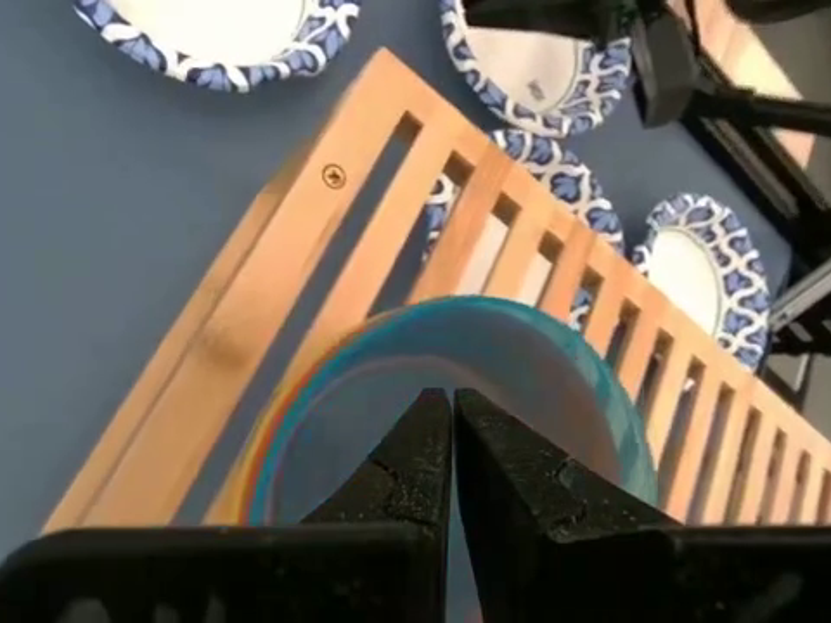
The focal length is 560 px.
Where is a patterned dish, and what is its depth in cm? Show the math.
Location: (269, 66)
Edges: (115, 46), (343, 46)
Size in the image = 343 − 115 = 228 px
True size ≈ 13.2 cm
Depth = focal length × true size / size in the image = 560 × 13.2 / 228 = 32.4 cm
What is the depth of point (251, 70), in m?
0.33
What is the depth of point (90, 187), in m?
0.32
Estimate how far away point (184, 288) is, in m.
0.34
